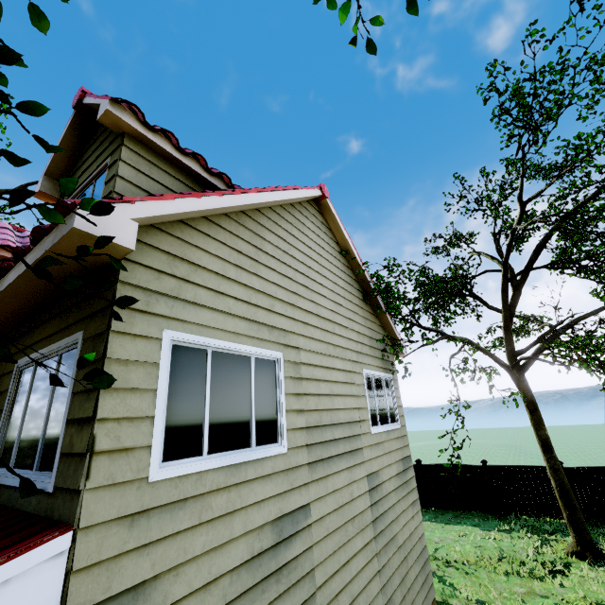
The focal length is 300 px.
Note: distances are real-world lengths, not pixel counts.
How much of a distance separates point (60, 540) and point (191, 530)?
3.67 ft

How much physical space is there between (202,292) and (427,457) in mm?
32745

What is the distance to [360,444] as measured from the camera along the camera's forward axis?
19.8 ft

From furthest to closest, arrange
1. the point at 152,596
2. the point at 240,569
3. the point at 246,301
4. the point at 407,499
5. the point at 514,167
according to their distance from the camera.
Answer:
the point at 514,167, the point at 407,499, the point at 246,301, the point at 240,569, the point at 152,596

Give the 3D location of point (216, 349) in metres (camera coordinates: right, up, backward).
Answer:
(-1.05, -0.57, -3.71)

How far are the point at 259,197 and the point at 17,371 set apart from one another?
408cm

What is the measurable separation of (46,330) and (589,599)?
1221 centimetres

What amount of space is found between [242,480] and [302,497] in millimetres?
1230

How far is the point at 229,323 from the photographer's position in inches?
156

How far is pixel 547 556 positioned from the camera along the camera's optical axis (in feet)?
30.2

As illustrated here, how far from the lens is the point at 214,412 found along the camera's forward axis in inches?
137

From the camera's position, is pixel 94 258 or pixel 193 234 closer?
pixel 94 258

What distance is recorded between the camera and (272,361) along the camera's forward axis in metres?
4.56

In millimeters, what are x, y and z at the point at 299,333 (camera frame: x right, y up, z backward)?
(-57, -532, -5242)

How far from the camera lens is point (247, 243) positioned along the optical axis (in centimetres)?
470

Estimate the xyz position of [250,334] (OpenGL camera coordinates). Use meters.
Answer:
(-0.73, -0.44, -4.22)

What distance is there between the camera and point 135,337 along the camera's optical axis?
2.91 m

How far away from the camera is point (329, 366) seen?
581cm

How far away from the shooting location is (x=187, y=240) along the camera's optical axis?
12.2ft

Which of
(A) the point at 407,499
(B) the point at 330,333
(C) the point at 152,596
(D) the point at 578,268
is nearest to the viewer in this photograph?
(C) the point at 152,596

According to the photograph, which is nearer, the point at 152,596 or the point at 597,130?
the point at 152,596

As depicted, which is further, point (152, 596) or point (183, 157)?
point (183, 157)

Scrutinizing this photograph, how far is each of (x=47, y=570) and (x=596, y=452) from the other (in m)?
39.8
